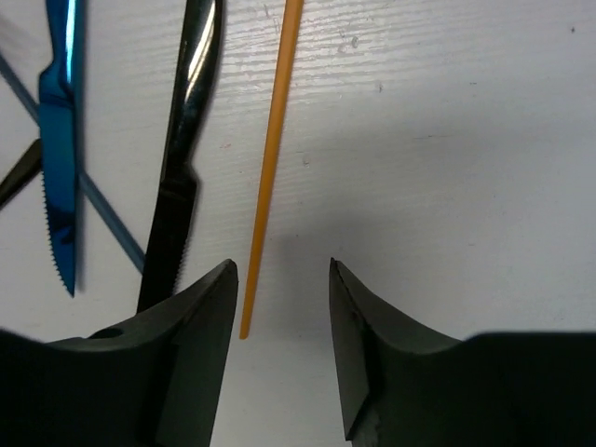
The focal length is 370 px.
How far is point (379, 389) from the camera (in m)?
0.061
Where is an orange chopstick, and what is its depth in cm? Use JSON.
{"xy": [280, 83], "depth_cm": 16.7}
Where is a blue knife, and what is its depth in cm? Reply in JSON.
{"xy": [60, 79], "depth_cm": 17.0}
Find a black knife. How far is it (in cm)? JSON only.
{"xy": [203, 16], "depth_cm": 15.8}
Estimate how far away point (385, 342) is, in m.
0.069
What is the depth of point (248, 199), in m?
0.187
